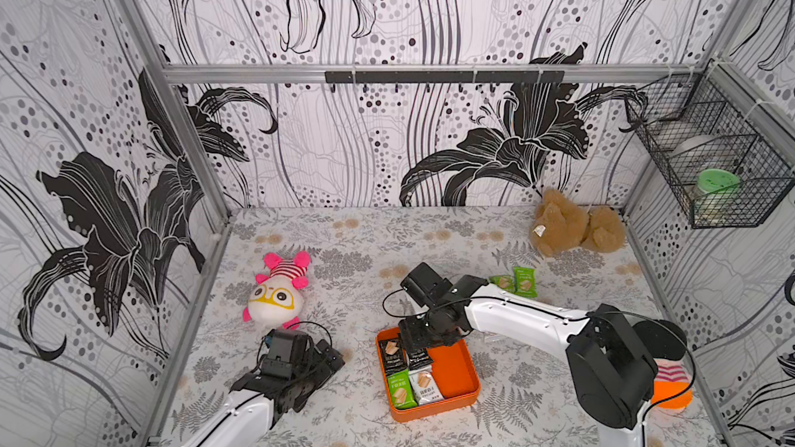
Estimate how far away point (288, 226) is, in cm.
120.5
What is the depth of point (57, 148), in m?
0.674
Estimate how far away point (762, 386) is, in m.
0.810
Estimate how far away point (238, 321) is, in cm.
101.3
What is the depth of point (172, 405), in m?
0.892
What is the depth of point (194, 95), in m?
0.985
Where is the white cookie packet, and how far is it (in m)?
(427, 390), 0.870 m
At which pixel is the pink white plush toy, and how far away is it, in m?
(276, 298), 0.961 m
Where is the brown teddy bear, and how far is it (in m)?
(561, 226), 1.069 m
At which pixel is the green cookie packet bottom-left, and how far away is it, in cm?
(402, 390), 86.8 cm
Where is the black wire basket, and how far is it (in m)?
(727, 166), 0.831 m
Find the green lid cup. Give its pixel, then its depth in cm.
(714, 192), 73.0 cm
